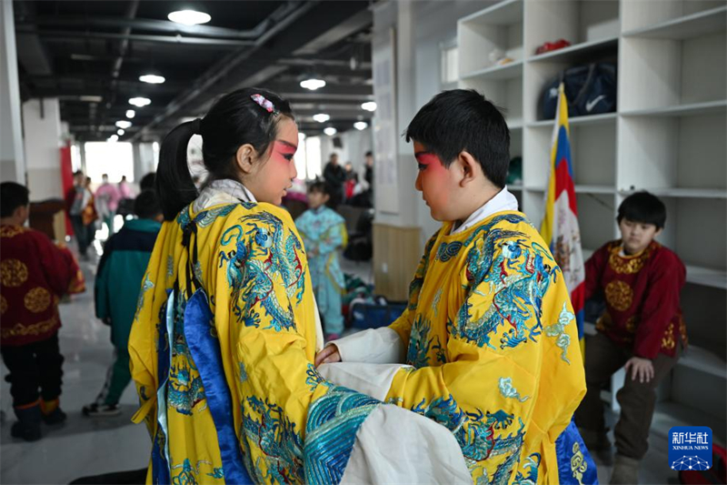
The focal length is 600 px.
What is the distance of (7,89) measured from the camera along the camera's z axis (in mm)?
4211

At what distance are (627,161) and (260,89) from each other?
2323mm

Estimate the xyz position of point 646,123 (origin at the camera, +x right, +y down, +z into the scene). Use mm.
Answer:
(1407, -592, 2984)

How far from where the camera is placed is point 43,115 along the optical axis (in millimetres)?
12562

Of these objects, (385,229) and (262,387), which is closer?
(262,387)

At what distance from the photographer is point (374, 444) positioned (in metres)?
0.83

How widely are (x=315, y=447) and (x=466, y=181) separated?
508 mm

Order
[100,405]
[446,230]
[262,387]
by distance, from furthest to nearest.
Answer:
1. [100,405]
2. [446,230]
3. [262,387]

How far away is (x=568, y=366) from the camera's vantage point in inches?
39.1

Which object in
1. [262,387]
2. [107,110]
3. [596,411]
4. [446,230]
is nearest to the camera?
[262,387]

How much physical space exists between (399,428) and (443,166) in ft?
1.50

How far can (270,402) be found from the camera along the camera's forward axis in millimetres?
923

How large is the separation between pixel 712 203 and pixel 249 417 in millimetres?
2780

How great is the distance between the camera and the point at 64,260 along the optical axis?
128 inches

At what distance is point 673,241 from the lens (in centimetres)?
316

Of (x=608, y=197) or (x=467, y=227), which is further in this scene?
(x=608, y=197)

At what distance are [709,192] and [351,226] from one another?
7.22m

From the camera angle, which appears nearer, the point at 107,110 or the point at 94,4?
the point at 94,4

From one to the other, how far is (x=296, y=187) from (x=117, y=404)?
50.5ft

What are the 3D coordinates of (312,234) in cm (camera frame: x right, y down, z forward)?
(-41, -7, 482)

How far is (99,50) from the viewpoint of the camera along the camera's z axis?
9.37 metres

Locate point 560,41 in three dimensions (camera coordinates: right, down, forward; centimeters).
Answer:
(111, -114, 340)

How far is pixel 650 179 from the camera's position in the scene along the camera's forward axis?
303 cm
